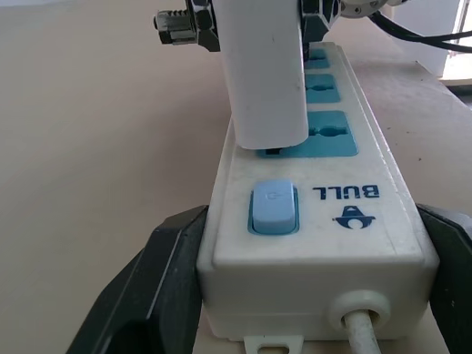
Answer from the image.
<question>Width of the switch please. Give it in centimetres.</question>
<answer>1.2</answer>
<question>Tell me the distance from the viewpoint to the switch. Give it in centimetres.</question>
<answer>9.1</answer>
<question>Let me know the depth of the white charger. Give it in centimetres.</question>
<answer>8.9</answer>
